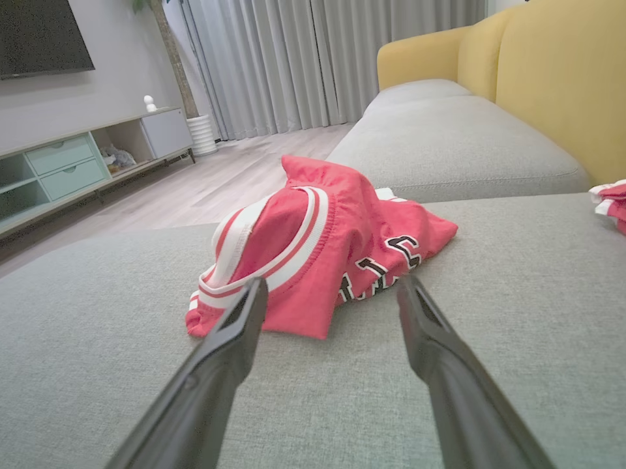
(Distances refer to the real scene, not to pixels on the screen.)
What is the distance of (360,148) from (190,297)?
609mm

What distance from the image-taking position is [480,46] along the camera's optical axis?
5.123ft

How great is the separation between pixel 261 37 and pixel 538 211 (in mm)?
3750

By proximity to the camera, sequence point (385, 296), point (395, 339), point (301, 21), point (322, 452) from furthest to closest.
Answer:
point (301, 21) > point (385, 296) > point (395, 339) > point (322, 452)

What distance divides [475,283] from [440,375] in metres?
0.19

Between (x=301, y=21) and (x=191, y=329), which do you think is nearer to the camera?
(x=191, y=329)

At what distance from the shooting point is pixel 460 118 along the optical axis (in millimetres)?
894

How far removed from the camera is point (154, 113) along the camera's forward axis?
102.71 inches

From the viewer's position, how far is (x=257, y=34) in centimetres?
342.3

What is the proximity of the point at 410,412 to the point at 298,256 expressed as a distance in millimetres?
115

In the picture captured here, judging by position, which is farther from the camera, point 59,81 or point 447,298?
point 59,81

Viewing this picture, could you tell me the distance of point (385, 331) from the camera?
212 mm

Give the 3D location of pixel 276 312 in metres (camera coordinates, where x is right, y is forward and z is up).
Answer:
(-0.025, 0.219, -0.054)

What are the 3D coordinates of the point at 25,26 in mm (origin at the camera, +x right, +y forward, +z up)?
(-1732, 2006, 1259)

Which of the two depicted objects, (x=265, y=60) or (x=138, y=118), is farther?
(x=265, y=60)

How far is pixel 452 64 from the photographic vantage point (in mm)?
2350

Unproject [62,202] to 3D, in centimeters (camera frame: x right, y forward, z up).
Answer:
(-144.2, 190.7, 18.1)

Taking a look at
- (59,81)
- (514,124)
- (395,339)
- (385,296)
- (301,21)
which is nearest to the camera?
(395,339)

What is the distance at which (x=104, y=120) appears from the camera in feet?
8.43

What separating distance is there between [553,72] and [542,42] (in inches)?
5.64

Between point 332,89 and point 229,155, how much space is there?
130.2cm

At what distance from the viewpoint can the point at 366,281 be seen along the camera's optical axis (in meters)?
0.23

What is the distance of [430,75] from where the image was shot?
2.46 metres
